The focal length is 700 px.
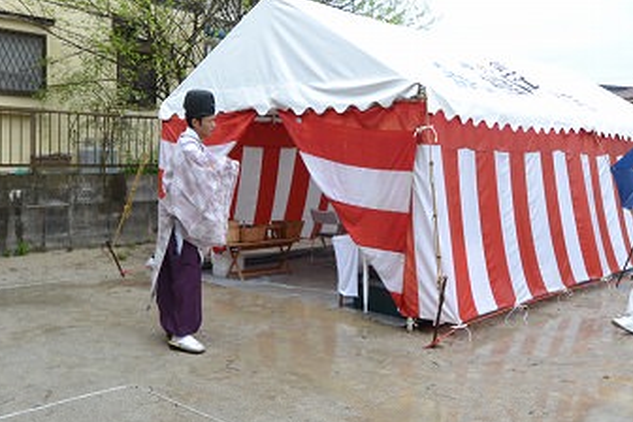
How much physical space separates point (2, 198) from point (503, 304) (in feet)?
20.4

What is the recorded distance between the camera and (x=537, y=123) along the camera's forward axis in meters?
6.99

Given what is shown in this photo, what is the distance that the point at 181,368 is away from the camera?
4.81m

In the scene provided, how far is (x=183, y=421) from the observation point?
12.8 feet

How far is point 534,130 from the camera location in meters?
6.99

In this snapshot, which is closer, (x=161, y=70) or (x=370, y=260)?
(x=370, y=260)

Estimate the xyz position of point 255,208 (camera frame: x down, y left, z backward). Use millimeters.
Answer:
(-42, 801, -9435)

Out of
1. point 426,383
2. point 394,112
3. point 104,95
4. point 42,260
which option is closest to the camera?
point 426,383

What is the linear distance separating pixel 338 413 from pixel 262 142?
5655 millimetres

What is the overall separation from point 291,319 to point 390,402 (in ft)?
6.93

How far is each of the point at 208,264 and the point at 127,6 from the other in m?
3.96

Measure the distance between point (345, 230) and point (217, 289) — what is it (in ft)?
5.53

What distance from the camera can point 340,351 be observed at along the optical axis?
17.4 feet

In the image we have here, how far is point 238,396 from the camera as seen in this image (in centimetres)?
429

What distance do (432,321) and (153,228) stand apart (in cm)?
585

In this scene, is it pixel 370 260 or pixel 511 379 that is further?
pixel 370 260

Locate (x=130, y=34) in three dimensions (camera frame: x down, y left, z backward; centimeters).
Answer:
(-259, 270, -1041)

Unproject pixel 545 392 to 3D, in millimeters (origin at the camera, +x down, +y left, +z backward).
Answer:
(1172, -1481, -4488)

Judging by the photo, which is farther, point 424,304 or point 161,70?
point 161,70

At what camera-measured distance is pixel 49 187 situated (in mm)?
9360

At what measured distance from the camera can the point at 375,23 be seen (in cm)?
757

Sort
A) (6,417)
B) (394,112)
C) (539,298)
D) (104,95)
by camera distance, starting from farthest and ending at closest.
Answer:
(104,95)
(539,298)
(394,112)
(6,417)

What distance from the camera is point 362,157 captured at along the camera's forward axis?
6027 millimetres
